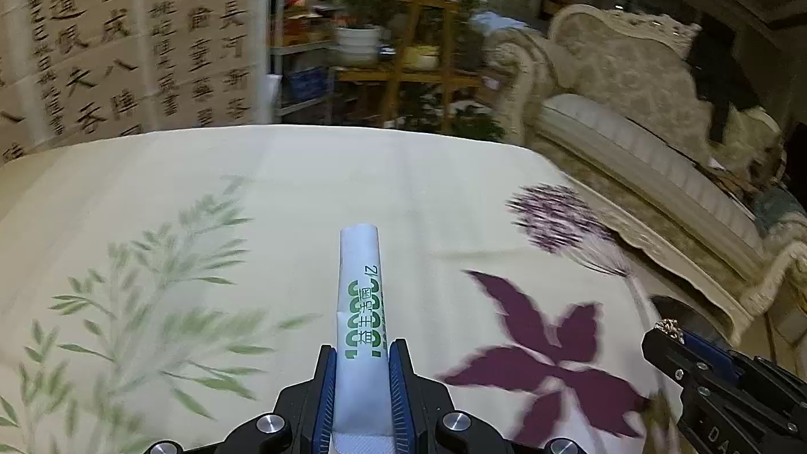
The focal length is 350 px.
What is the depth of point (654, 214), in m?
1.097
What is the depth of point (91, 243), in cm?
20.8
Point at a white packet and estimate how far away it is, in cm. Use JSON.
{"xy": [362, 423], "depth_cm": 10.4}
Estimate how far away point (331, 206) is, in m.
0.255
